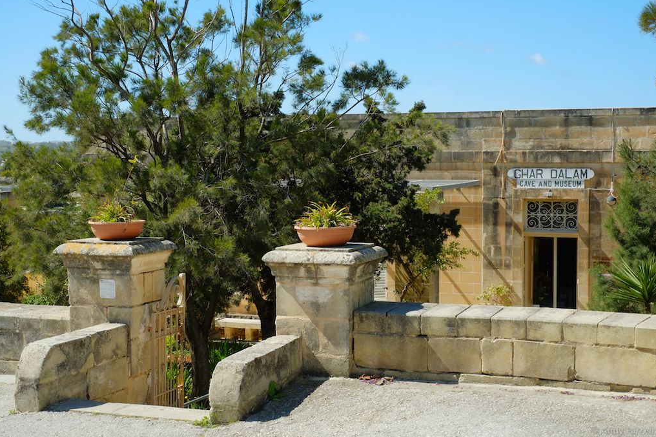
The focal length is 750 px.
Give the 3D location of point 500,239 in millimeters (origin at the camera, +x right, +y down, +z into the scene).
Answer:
(3744, 462, 16294)

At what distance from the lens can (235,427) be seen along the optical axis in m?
4.85

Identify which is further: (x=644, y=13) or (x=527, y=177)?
(x=527, y=177)

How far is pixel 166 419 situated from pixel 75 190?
5733mm

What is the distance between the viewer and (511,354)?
554cm

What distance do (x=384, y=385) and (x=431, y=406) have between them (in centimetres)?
62

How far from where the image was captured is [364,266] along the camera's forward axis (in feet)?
19.7

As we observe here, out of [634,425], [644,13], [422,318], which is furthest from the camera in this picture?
[644,13]

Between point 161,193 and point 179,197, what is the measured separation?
0.43 meters

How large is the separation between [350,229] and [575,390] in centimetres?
208

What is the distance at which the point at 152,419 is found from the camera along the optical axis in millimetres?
5100

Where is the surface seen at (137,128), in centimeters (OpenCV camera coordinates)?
(-251, -119, 988)

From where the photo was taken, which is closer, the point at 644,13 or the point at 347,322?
the point at 347,322

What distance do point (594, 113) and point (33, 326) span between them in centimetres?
1254

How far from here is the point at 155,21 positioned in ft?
35.7

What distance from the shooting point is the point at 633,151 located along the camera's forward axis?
38.1 ft

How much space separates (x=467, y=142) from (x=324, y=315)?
1141 centimetres

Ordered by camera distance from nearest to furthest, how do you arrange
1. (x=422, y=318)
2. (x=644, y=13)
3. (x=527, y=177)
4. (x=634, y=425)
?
(x=634, y=425) < (x=422, y=318) < (x=644, y=13) < (x=527, y=177)

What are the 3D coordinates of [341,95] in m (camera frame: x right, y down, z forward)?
(0.20, -1.79, 10.99)

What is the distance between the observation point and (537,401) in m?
5.16

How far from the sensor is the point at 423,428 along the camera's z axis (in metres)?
4.72

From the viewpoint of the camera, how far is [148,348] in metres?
6.65

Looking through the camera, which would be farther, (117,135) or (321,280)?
(117,135)
